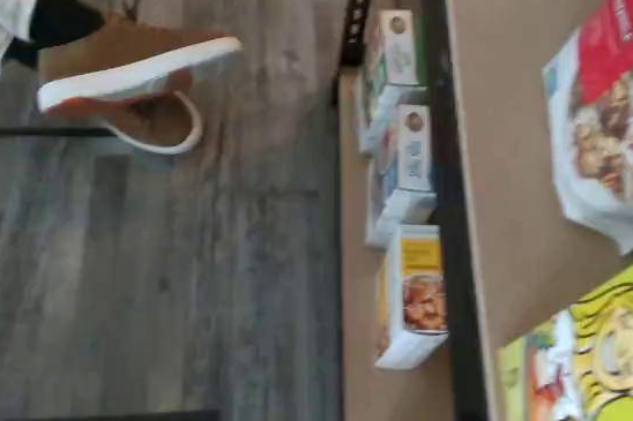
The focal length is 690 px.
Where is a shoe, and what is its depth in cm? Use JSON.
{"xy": [117, 67], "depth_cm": 104.1}
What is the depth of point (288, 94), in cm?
124.8
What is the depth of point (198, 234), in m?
1.113
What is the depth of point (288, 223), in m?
1.135
